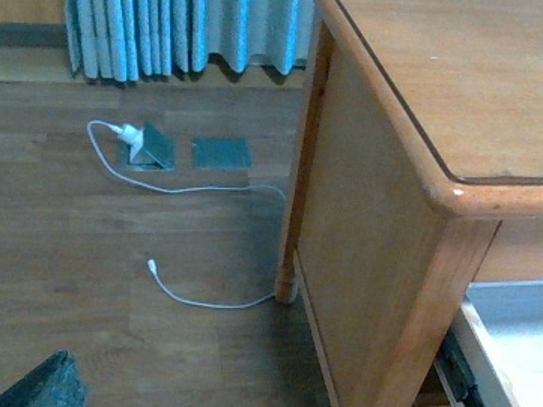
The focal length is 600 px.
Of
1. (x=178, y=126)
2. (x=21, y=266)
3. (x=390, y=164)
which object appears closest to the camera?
(x=390, y=164)

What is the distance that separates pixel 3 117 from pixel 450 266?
1133 millimetres

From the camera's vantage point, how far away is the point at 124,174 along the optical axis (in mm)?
1162

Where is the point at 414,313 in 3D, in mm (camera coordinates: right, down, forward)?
(102, 78, 424)

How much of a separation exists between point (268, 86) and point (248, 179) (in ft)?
1.329

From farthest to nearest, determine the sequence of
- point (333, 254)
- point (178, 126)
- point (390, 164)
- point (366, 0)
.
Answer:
point (178, 126) → point (333, 254) → point (366, 0) → point (390, 164)

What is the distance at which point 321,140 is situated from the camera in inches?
28.24

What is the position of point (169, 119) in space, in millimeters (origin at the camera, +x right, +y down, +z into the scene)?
(-226, -184, 1342)

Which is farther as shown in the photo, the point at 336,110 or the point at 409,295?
the point at 336,110

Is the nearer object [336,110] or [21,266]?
[336,110]

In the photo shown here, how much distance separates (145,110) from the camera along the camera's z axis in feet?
4.476

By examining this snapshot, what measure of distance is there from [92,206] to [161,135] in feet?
0.822

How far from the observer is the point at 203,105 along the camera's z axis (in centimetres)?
140.8

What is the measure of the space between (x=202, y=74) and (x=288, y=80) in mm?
216

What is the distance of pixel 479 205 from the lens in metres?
0.349

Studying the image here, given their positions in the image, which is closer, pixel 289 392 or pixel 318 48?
pixel 318 48

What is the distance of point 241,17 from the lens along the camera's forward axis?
1422mm

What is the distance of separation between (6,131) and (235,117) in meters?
0.485

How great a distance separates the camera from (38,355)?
823 millimetres

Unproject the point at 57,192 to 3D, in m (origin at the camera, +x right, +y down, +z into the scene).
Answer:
(-0.392, -0.019, 1.101)

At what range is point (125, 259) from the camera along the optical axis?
99.0 cm

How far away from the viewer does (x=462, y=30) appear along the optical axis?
0.543 m

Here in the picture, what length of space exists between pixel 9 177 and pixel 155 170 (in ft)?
0.887
